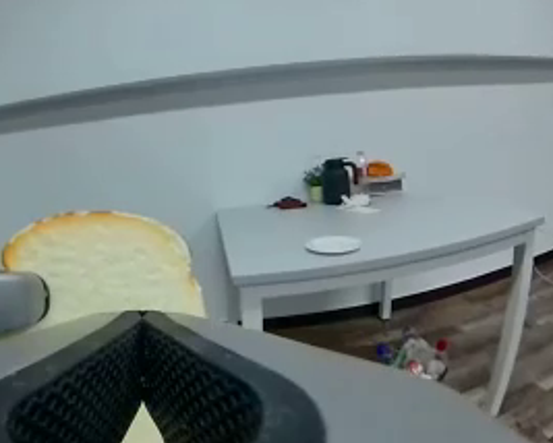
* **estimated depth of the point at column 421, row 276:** 2.01 m
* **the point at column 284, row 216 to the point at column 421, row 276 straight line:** 1.09 m
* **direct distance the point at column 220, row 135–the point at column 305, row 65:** 0.58 m
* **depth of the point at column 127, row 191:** 1.53 m
